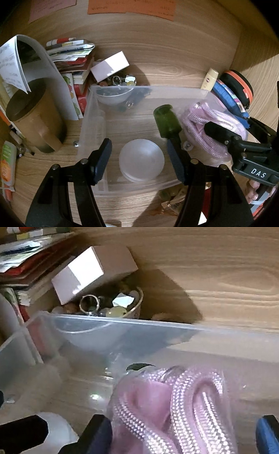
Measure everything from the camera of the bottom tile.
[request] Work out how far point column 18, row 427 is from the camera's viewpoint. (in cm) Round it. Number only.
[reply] 13
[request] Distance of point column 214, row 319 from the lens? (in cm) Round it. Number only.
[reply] 31
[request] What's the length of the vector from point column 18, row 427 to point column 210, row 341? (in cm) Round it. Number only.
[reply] 15
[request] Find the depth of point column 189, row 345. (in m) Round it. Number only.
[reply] 0.21
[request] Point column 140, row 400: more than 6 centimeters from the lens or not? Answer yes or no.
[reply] Yes
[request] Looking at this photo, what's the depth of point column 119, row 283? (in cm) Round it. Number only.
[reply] 30
